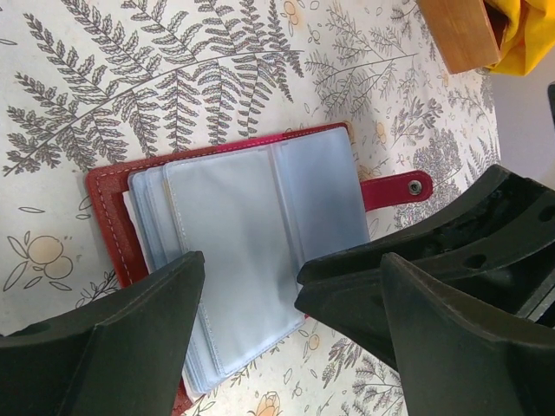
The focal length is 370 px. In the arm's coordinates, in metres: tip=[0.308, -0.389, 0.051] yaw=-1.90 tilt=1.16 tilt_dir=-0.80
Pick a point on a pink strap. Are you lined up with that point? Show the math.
Pink strap: pixel (407, 188)
Spot straight below the gripper: (237, 256)
Error right in the image ≈ 0.102 m
Error up in the image ≈ 0.040 m
Image right, in the arm's axes = (cos(yaw), sin(yaw)) = (cos(-1.90), sin(-1.90)) = (-0.323, -0.946)
Image up, in the arm's axes = (-sin(yaw), cos(yaw)) = (0.946, -0.323)
Move = error right × image right + error up × image up = 0.102 × (-0.323, -0.946) + 0.040 × (0.946, -0.323) = (0.005, -0.109) m
Goal = tip + move = (0.308, -0.389) + (0.005, -0.109) = (0.313, -0.498) m
Length of the move = √(0.005² + (-0.109)²) = 0.109 m
Lined up (within 0.02 m)? 0.109 ≥ 0.02, so no
